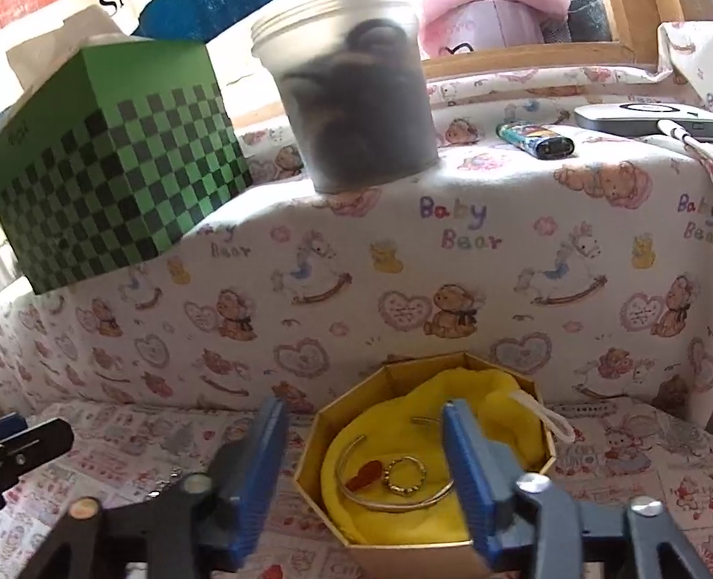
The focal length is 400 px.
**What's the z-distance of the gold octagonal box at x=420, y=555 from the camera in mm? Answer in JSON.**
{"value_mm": 123}

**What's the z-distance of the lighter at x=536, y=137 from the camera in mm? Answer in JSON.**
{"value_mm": 176}

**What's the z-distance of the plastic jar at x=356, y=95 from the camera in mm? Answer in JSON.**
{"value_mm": 178}

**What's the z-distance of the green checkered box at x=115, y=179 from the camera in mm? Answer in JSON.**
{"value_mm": 181}

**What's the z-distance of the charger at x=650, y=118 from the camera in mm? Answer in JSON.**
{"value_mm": 157}

